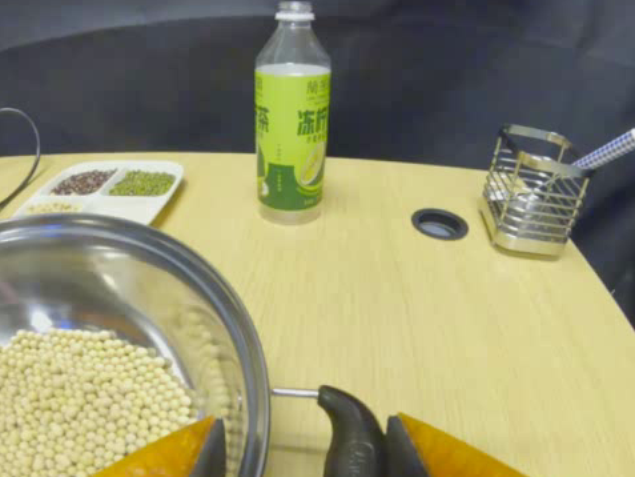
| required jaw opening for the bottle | 2.4 inches |
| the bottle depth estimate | 12.8 inches |
